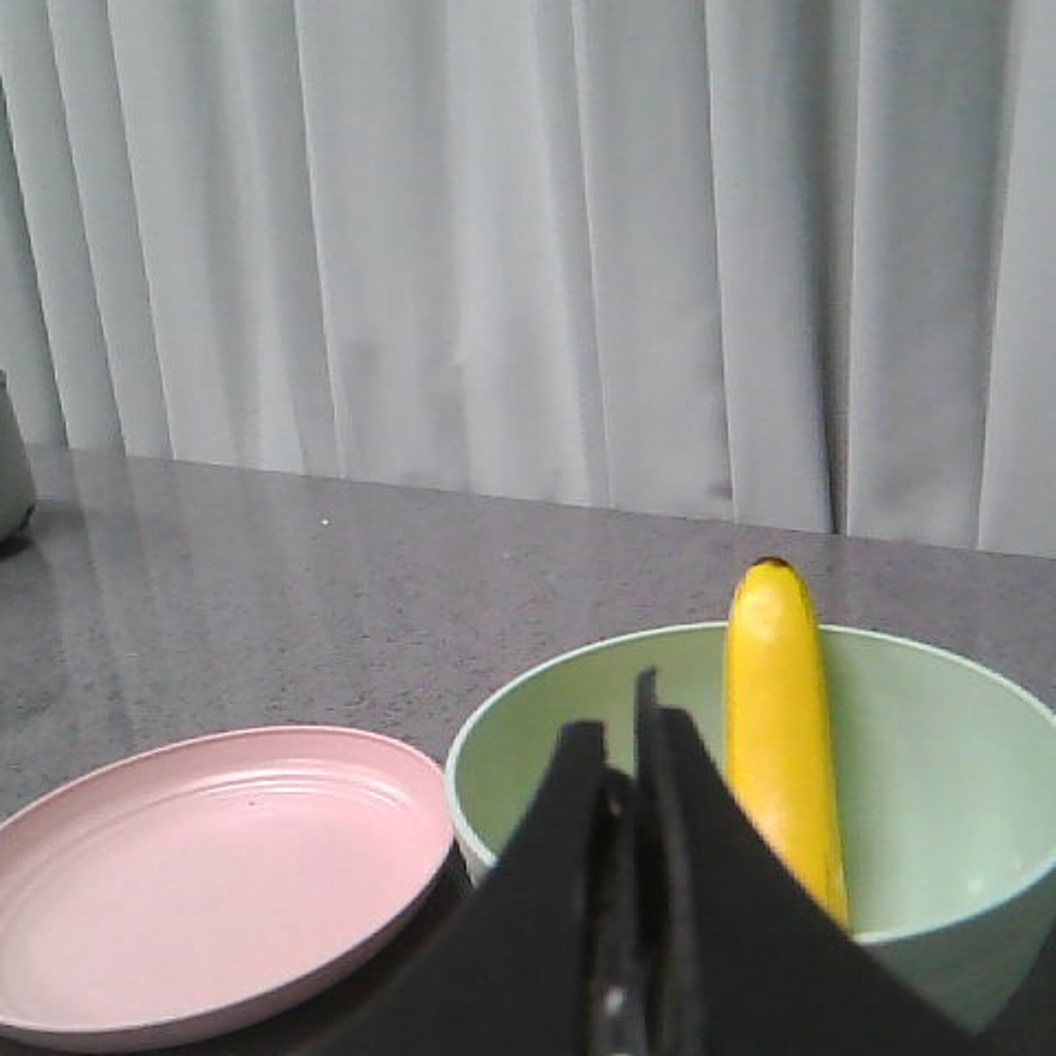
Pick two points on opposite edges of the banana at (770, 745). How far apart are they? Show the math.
Real size ≈ 3.7 cm
Endpoints: (726, 750), (829, 740)
Size in pixels = √((829 − 726)² + (750 − 740)²) = 103 px
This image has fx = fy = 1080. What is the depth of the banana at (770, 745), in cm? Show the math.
Depth = focal length × real size / size in pixels = 1080 × 3.7 / 103 = 38.8 cm
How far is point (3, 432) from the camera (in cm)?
93.7
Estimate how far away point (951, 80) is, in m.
0.730
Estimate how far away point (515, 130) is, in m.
0.898
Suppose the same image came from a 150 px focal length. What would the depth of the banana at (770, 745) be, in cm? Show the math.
Depth = focal length × real size / size in pixels = 150 × 3.7 / 103 = 5.4 cm
